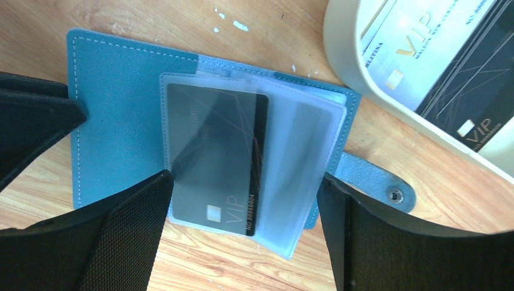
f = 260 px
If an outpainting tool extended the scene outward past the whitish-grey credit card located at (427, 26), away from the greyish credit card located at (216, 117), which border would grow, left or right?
right
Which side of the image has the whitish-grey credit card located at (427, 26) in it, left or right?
right
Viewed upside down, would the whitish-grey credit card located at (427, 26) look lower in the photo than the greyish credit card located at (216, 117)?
yes
